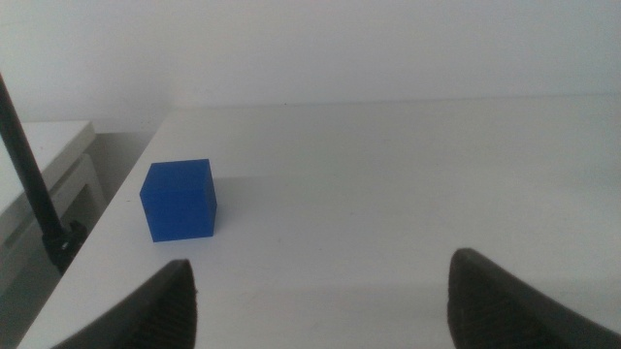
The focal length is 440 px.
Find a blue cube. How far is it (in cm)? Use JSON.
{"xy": [179, 199], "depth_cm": 36.5}
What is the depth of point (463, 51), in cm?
59.1
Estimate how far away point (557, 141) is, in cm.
50.7
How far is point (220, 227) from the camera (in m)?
0.400
